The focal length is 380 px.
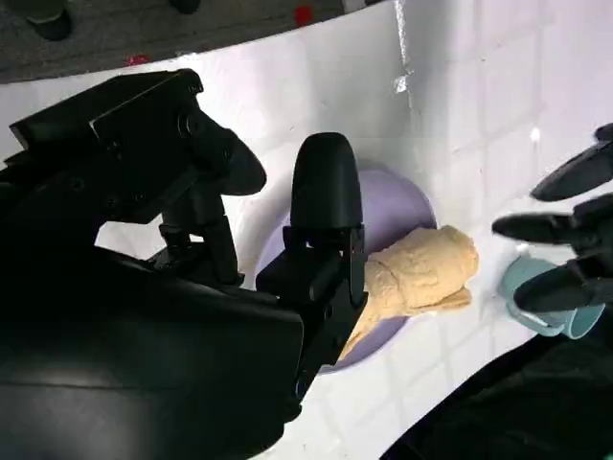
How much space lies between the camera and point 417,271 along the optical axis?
0.33 meters

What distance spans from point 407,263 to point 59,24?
819mm

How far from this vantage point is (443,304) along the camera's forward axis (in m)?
0.35

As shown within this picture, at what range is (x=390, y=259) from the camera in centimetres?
32.7

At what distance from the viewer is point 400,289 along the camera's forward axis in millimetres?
320

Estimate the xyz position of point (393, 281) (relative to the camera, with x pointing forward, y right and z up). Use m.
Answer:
(0.317, 0.073, -0.040)

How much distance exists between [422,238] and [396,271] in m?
0.05

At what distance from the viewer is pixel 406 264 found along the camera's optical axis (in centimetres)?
32.5

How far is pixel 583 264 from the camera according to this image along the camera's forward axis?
225 millimetres

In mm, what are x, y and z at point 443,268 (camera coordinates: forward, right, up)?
(331, 121, -31)

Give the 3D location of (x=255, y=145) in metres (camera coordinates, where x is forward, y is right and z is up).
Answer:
(0.281, -0.038, 0.066)

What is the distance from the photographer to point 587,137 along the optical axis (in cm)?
50.1

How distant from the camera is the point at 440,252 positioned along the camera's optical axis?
0.33 meters

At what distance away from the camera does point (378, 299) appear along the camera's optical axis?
31.0 cm
